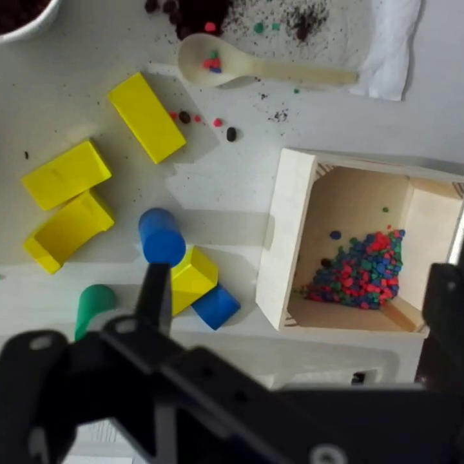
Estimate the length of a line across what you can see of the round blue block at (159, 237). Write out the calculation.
True size ≈ 2.6 cm
Edge pixels: (142, 244), (179, 231)
Size in pixels = √((179 - 142)² + (244 - 231)²) = 39 px
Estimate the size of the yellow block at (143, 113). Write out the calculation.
True size ≈ 6.0 cm
Edge pixels: (122, 82), (171, 154)
Size in pixels = √((171 - 122)² + (154 - 82)²) = 87 px
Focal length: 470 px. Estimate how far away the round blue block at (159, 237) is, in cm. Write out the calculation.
Depth = focal length × true size / size in pixels = 470 × 2.6 / 39 = 31.3 cm
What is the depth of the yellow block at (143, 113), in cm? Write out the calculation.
Depth = focal length × true size / size in pixels = 470 × 6.0 / 87 = 32.4 cm
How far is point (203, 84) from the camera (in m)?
0.351
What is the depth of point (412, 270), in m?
0.404
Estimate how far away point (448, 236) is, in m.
0.367
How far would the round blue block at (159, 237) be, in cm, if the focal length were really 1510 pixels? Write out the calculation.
Depth = focal length × true size / size in pixels = 1510 × 2.6 / 39 = 100.7 cm
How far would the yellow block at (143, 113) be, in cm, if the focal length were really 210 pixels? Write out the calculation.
Depth = focal length × true size / size in pixels = 210 × 6.0 / 87 = 14.5 cm
